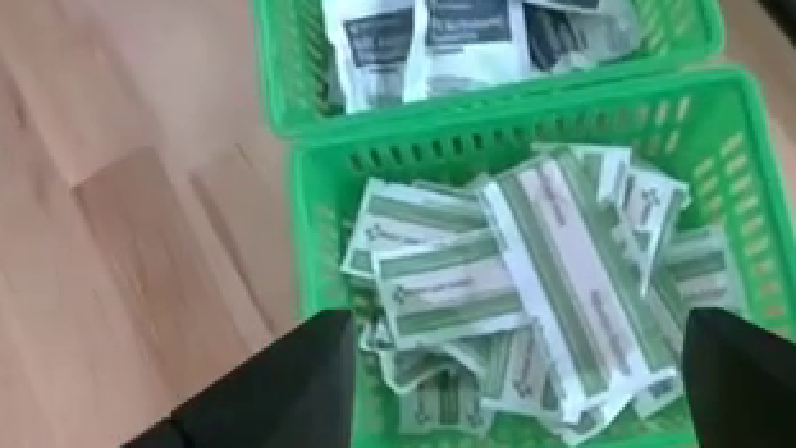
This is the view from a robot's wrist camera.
**Does a 64 mm opening suffice to grasp the green-and-white strip at 446,285 across its width?**
Yep

